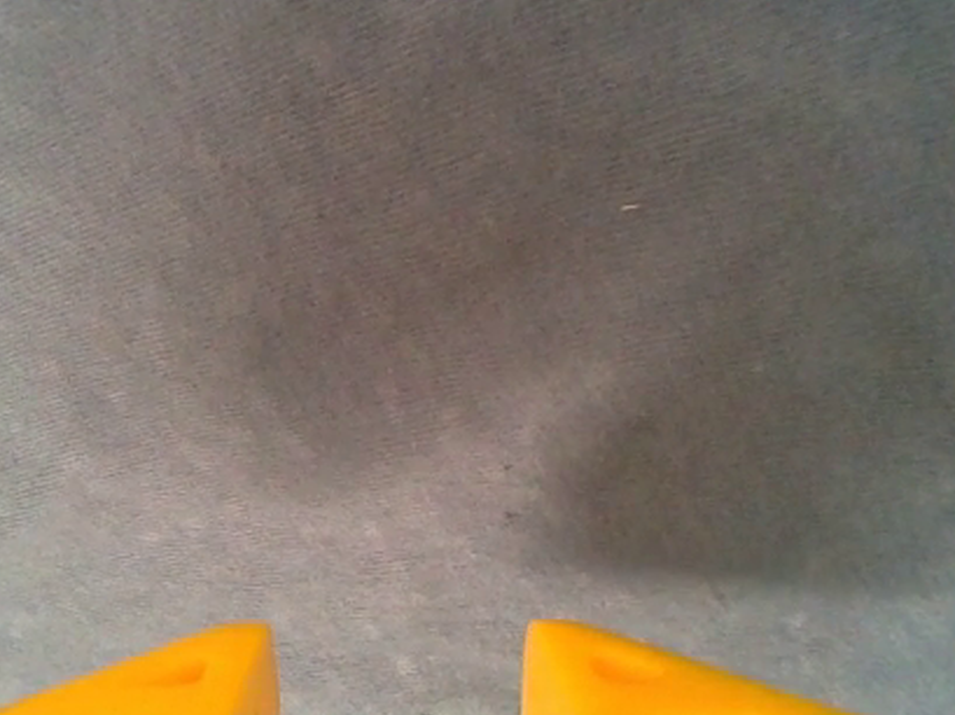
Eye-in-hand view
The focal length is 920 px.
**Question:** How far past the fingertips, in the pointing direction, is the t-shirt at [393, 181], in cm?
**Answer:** 1.4 centimeters

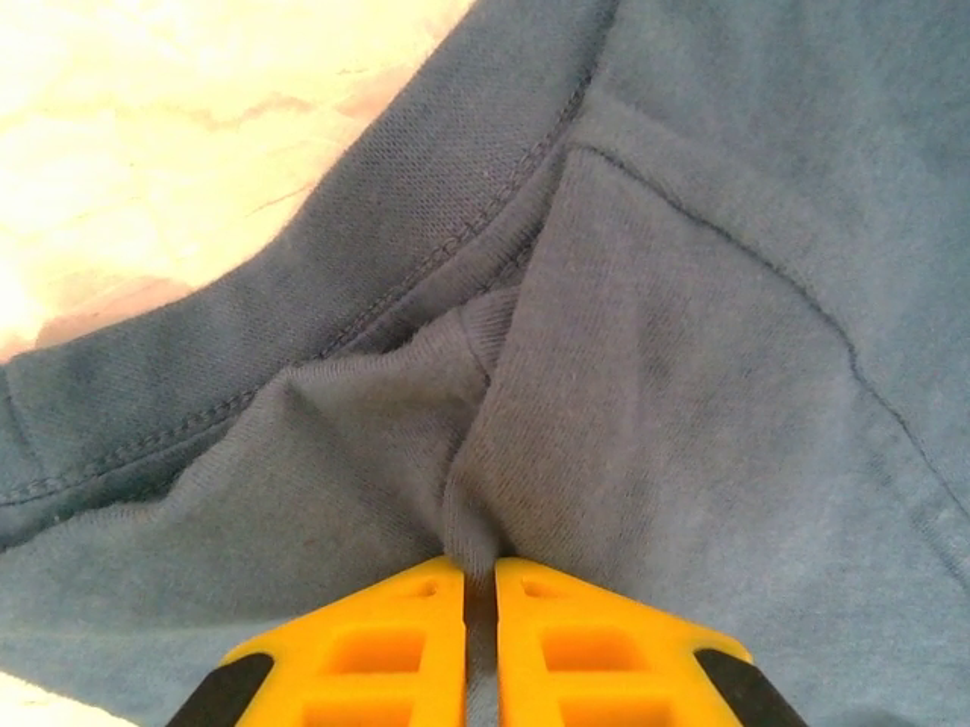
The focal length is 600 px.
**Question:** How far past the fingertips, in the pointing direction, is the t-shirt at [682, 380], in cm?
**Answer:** 1.1 centimeters

